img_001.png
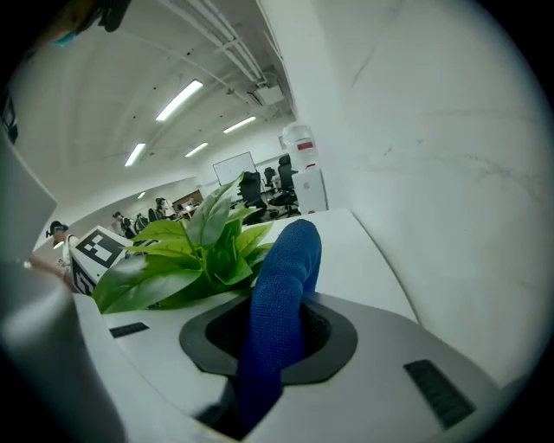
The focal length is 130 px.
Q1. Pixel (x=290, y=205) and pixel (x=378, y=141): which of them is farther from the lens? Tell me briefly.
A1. It's pixel (x=290, y=205).

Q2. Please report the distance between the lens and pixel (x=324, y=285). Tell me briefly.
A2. I'd estimate 8.0 inches.

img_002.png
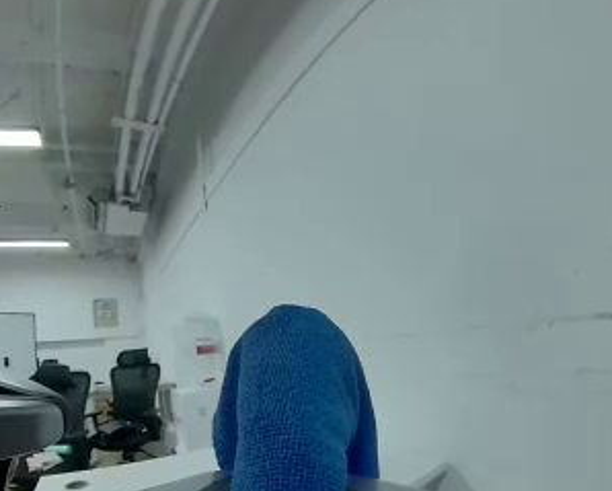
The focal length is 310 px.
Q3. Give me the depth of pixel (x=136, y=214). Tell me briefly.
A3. Somewhere near 145.3 inches.

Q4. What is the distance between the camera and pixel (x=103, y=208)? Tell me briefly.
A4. Its depth is about 136.8 inches.

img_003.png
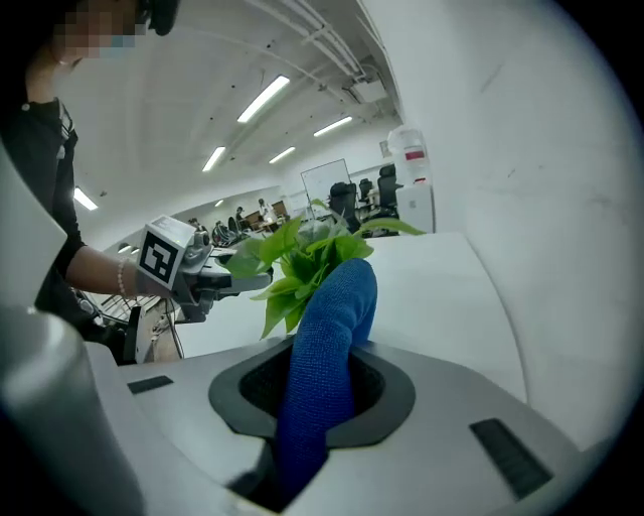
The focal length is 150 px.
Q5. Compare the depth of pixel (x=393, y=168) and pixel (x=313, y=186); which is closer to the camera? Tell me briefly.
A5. Pixel (x=393, y=168) sits closer.

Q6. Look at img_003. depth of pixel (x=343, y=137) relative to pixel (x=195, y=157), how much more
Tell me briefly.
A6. Pixel (x=343, y=137) sits 45.7 inches further back.

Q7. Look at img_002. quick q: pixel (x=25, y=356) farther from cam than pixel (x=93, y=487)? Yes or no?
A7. Yes.

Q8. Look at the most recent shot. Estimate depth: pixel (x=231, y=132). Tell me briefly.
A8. 121.1 inches.

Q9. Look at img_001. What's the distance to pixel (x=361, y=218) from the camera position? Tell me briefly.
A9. Somewhere near 13.6 inches.

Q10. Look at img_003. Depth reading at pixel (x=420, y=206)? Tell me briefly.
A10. I'd estimate 42.9 inches.

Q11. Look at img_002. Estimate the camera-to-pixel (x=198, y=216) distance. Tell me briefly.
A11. Estimated at 93.0 inches.

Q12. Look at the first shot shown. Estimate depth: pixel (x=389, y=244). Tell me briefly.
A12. That's 7.6 inches.

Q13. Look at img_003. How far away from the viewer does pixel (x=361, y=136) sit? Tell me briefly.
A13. 169.3 inches or so.

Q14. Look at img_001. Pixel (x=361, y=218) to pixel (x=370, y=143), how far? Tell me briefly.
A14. I'd say 8.8 inches.

